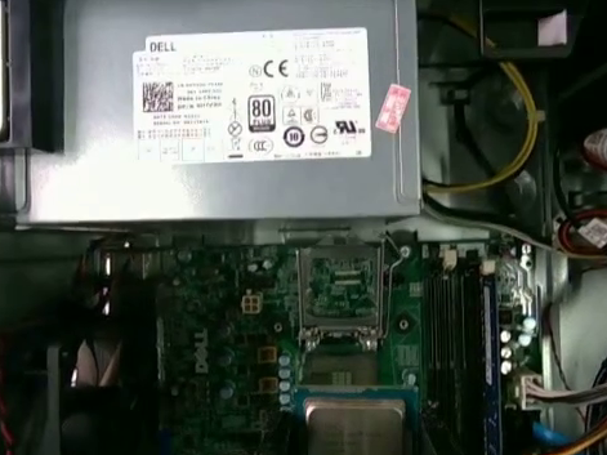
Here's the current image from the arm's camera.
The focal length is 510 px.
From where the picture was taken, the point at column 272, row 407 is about 30.2 centimeters away.
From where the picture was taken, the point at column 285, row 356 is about 29.8 centimeters away.
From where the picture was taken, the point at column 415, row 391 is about 15.1 centimeters away.
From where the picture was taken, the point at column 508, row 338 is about 28.8 centimeters away.
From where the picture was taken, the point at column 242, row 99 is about 16.8 centimeters away.
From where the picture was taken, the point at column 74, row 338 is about 18.0 centimeters away.
